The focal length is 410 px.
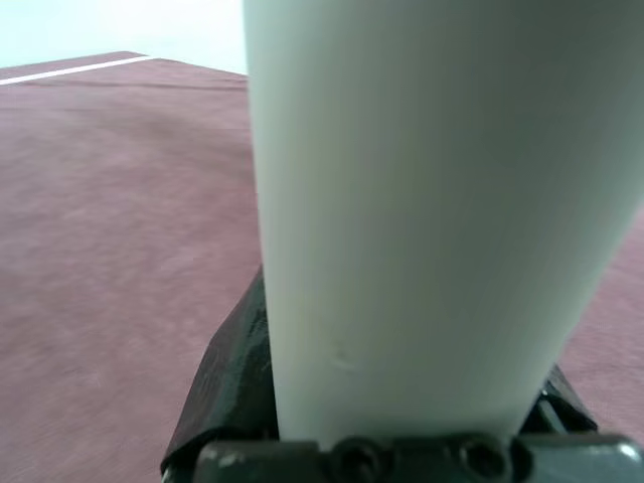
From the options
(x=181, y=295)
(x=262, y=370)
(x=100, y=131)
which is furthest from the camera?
(x=100, y=131)

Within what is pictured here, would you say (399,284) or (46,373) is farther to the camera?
(46,373)

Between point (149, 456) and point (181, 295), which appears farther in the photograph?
point (181, 295)

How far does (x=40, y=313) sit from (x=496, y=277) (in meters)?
0.22

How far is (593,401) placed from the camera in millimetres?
190

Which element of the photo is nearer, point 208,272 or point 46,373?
point 46,373

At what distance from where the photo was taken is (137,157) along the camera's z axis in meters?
0.38

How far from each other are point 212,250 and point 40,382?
0.12 meters

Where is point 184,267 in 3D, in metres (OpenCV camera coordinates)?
(-0.083, 0.018, 0.245)

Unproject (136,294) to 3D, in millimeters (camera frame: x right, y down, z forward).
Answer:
(-100, 31, 219)

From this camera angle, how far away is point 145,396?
0.17 meters

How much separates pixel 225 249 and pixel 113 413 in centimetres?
12.4

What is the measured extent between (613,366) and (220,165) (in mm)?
331

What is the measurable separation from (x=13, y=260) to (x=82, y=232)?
0.04 m

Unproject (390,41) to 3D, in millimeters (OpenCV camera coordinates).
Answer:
(7, -21, 43)

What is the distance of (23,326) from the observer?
0.19 meters

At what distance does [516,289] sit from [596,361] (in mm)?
208

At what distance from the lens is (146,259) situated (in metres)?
0.25

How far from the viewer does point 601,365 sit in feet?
0.70

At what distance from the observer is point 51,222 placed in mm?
270

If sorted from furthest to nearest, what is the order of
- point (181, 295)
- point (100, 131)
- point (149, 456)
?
point (100, 131) → point (181, 295) → point (149, 456)

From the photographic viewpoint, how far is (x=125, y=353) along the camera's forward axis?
185 millimetres

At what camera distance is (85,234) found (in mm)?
262
